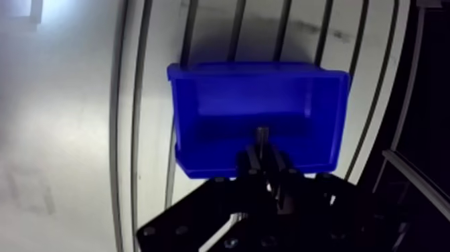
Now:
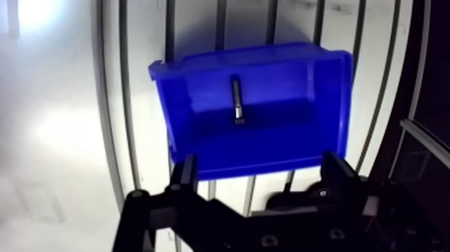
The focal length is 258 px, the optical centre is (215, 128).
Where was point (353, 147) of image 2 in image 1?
[342, 165]
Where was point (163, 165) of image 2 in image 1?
[163, 164]
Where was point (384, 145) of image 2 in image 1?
[364, 173]
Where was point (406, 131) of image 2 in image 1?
[388, 161]
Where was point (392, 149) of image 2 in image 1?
[372, 178]
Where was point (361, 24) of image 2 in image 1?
[358, 52]
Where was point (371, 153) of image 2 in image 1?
[356, 170]
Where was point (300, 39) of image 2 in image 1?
[302, 60]
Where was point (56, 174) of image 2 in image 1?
[54, 163]
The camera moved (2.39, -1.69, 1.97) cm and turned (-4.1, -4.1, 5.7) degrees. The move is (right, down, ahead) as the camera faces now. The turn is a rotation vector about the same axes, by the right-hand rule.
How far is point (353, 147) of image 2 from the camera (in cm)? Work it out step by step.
In image 1: (342, 165)
Lens distortion: too large to triangulate
Estimated depth ≈ 29.7 cm
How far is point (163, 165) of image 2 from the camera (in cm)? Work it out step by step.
In image 1: (163, 164)
Lens distortion: small
Without the rotation = (163, 164) rotated by (4.1, 4.1, -5.7) degrees = (185, 149)
Parallax in x = 185 − 163 = 22 px
Pixels from centre = 185 − 215 = -30 px
Depth = (focal length × move right − pixels from centre × move ahead) / parallax = (258 × 2.39 − (-30) × 1.97) / 22 = (616.62 − (-59.1)) / 22 = 675.72 / 22 = 30.7 cm
